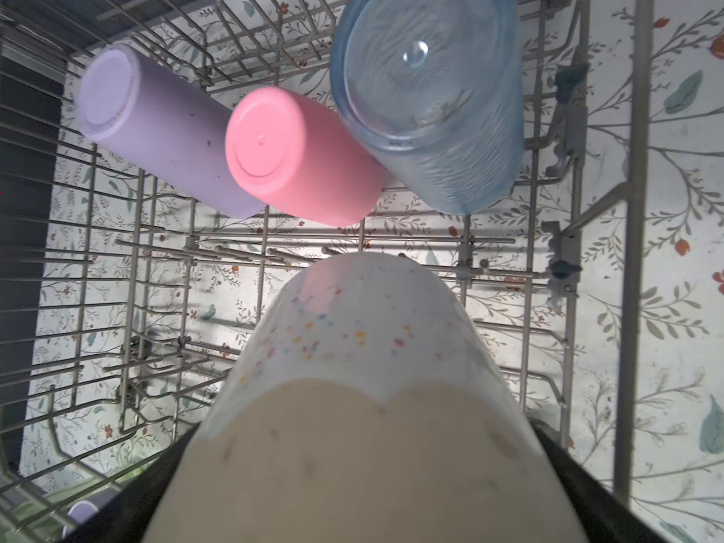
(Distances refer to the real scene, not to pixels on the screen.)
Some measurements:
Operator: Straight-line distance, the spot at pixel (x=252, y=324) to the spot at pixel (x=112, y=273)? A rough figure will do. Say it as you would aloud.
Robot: twenty-eight centimetres
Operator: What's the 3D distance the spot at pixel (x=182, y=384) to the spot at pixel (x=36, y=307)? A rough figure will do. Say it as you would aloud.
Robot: twenty-eight centimetres
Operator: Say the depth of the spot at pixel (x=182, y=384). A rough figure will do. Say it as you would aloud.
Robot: forty centimetres
